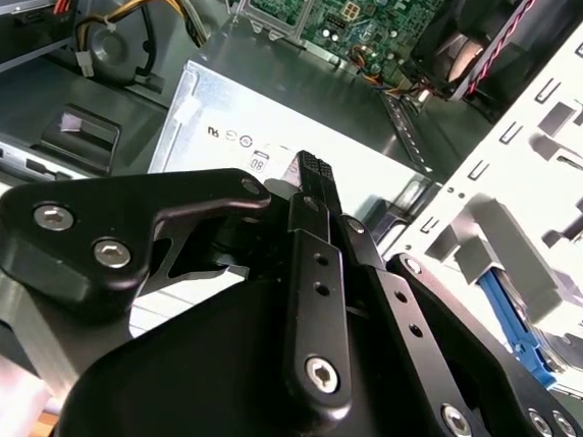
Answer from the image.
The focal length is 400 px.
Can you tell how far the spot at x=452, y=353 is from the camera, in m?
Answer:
It's 0.096 meters away.
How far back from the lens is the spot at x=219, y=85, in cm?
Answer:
The spot at x=219, y=85 sits about 18.9 centimeters away.
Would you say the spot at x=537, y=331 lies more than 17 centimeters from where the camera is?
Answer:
Yes
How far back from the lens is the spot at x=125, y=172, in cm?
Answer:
Approximately 24.1 centimeters.
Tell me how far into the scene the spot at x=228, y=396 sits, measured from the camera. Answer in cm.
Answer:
Somewhere near 6.2 centimeters.
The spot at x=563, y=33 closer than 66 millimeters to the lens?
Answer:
No
